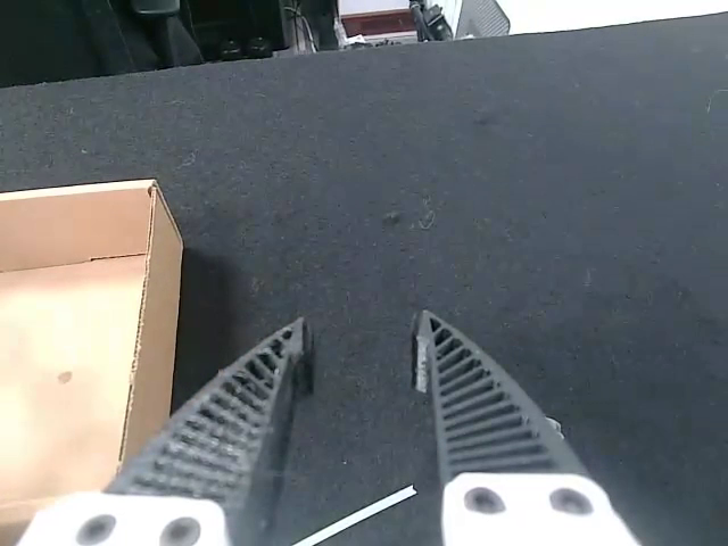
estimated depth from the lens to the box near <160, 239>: 24.9 cm
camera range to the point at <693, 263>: 27.6 cm
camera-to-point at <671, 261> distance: 27.8 cm
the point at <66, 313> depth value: 26.7 cm
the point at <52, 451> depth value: 22.8 cm
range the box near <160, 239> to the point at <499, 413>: 19.8 cm
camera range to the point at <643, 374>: 24.2 cm
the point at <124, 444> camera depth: 17.8 cm
